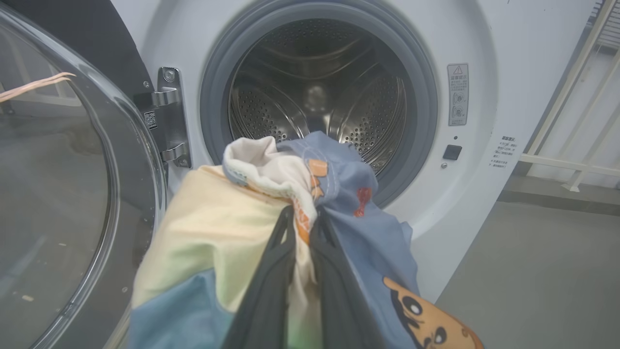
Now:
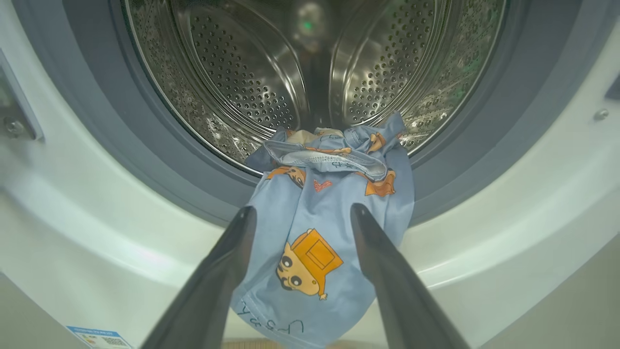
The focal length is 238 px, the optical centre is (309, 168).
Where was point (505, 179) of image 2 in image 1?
[404, 194]
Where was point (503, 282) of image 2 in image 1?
[417, 256]
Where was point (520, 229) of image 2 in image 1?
[418, 221]
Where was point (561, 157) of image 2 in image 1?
[428, 184]
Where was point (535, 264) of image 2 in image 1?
[432, 244]
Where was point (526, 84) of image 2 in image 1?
[404, 151]
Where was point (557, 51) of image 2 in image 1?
[411, 140]
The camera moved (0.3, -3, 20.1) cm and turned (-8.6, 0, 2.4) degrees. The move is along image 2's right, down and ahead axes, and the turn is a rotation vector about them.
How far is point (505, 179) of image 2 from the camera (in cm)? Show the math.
In image 1: (404, 194)
Lens distortion: small
Corrected for the turn = (404, 194) rotated by (8.6, 0, -2.4) degrees = (404, 154)
Disparity in x = 404 - 505 = -101 px
Pixels from centre = 404 - 309 = 95 px
Depth = (focal length * move right - pixels from centre * move ahead) / disparity = (238 * 0.3 - 95 * 20.1) / (-101) = (71.4 - 1909.5) / (-101) = -1838.1 / (-101) = 18.2 cm
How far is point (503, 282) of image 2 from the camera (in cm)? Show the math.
In image 1: (417, 256)
Lens distortion: too large to triangulate
Depth by eye: about 22.4 cm
